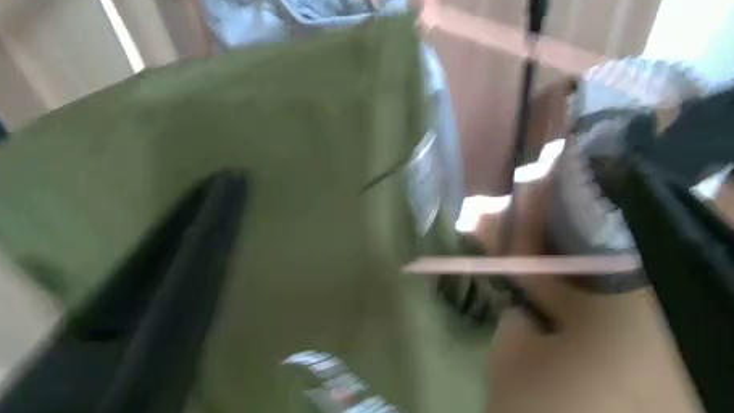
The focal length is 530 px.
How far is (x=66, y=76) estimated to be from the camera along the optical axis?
69.5cm

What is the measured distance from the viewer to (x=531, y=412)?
3.917 ft

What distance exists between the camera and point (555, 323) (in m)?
1.309

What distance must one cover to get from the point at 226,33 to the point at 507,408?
1007 millimetres

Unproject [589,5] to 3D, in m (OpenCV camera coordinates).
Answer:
(0.514, -0.465, 1.188)

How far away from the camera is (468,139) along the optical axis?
124.6 cm

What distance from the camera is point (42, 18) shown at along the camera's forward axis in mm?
634

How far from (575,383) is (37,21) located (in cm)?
123.1

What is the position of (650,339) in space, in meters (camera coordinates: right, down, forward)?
(0.698, 0.327, 1.262)

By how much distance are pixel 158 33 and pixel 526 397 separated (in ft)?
3.504

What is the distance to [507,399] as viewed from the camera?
122.3cm

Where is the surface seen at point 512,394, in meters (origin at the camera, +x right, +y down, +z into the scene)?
(0.342, 0.443, 1.229)

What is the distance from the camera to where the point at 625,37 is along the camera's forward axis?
134.8 cm

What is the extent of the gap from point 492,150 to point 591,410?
652 mm

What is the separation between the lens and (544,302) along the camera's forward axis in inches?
53.78

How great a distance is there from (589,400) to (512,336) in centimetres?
22.9

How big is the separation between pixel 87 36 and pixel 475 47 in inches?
27.57

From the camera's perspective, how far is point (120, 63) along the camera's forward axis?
695 millimetres
